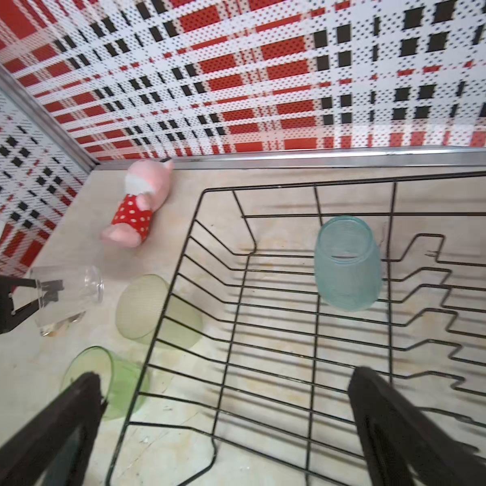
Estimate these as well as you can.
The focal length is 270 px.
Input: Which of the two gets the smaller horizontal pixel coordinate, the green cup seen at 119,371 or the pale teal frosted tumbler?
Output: The green cup
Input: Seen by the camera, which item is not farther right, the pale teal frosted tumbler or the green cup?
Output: The green cup
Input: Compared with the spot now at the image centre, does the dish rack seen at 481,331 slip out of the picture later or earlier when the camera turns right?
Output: Later
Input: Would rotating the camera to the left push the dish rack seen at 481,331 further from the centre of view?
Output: Yes
